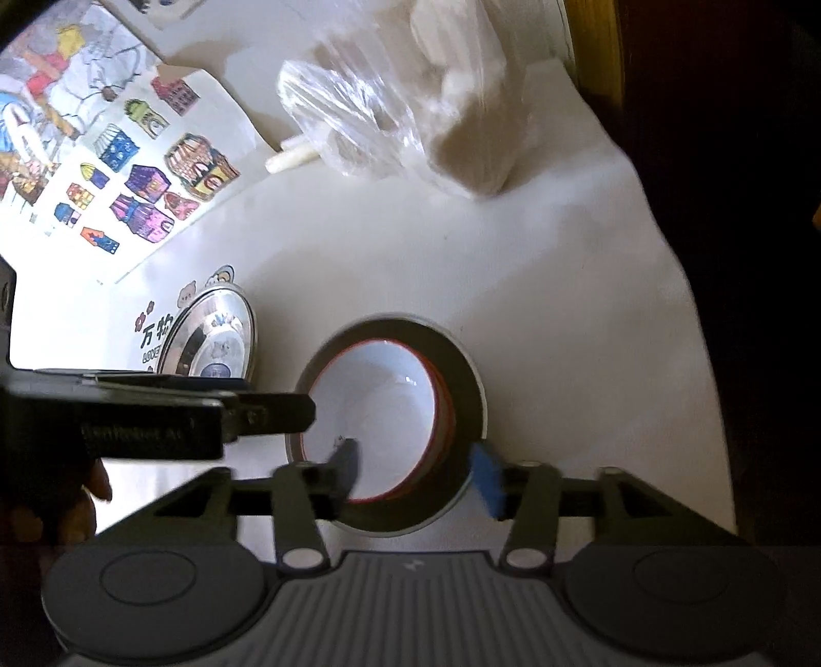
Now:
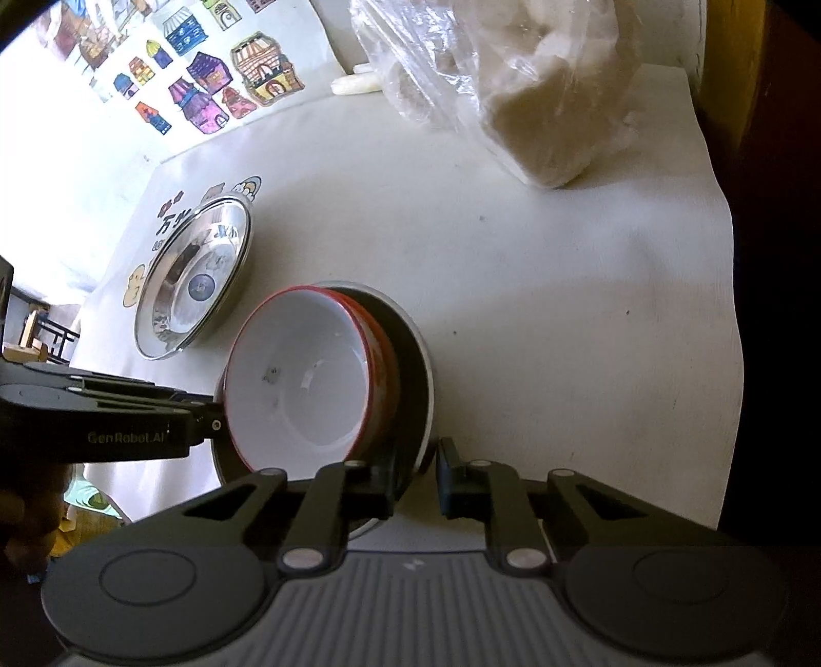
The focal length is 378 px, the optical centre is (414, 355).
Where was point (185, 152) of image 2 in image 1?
[138, 266]
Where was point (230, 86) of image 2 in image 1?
[169, 191]
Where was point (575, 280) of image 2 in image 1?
[536, 258]
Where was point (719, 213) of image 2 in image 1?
[622, 167]
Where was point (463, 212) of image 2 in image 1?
[428, 237]
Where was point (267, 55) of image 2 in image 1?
[199, 153]
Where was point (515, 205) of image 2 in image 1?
[467, 218]
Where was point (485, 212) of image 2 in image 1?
[446, 231]
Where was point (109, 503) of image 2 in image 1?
hidden
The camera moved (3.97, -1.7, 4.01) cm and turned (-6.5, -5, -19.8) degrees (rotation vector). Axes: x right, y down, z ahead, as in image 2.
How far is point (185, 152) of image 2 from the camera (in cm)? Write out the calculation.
Match in image 1: (138, 266)
Lens distortion: too large to triangulate
Estimated depth ≈ 46.6 cm
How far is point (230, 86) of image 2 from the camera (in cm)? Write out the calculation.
Match in image 1: (169, 191)
Lens distortion: too large to triangulate
Estimated depth ≈ 34.5 cm
